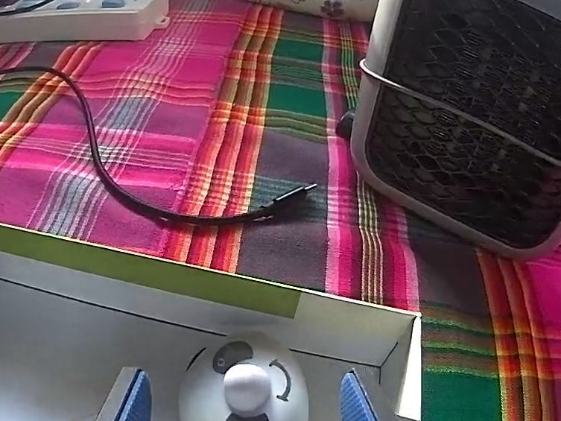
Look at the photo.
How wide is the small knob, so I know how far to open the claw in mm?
13 mm.

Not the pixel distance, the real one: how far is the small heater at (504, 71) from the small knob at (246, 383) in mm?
142 mm.

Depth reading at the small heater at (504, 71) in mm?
139 mm.

